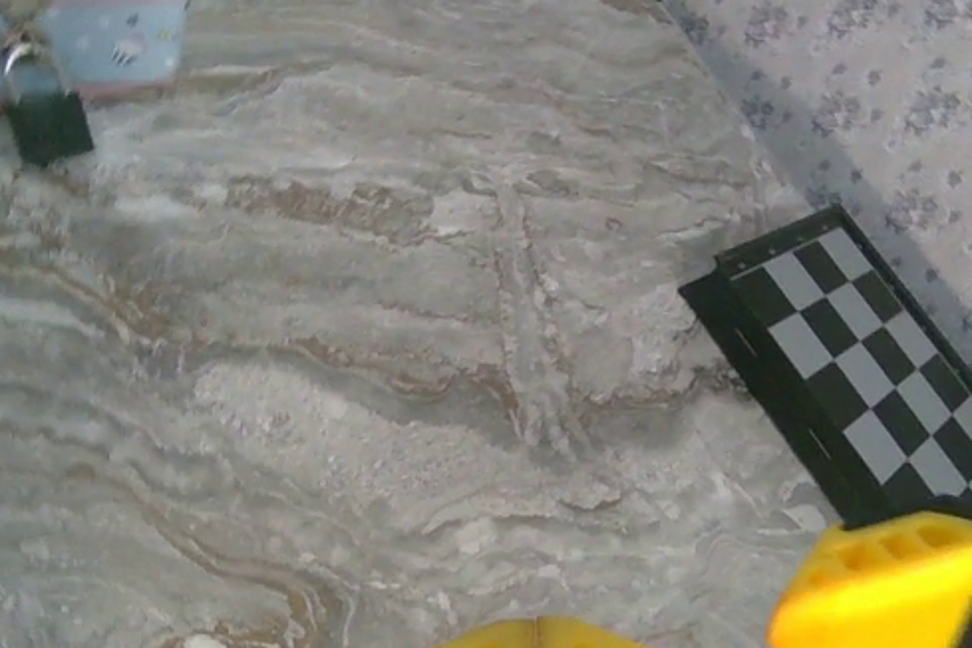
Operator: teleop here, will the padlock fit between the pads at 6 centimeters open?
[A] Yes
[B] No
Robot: [A]
